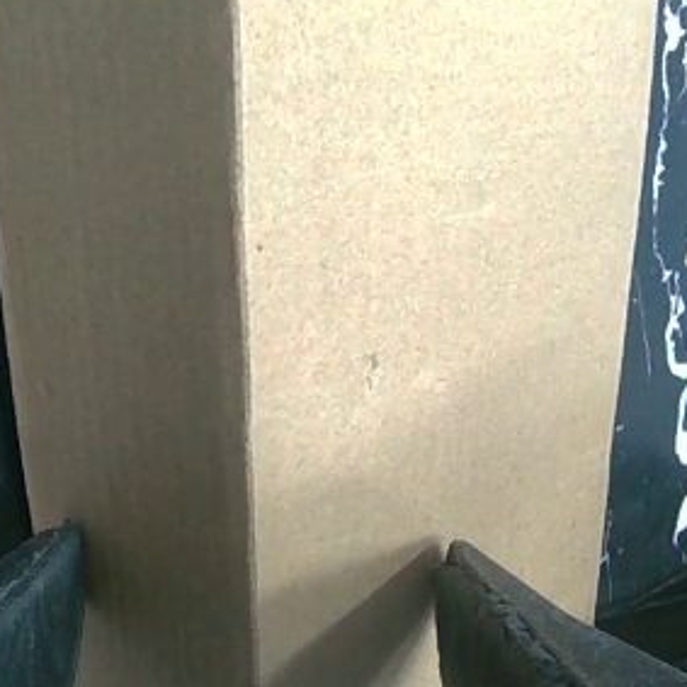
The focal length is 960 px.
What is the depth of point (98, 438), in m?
0.13
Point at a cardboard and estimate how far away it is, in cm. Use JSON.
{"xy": [314, 105], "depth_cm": 10.7}
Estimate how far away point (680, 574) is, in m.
0.21
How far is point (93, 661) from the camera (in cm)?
15.3
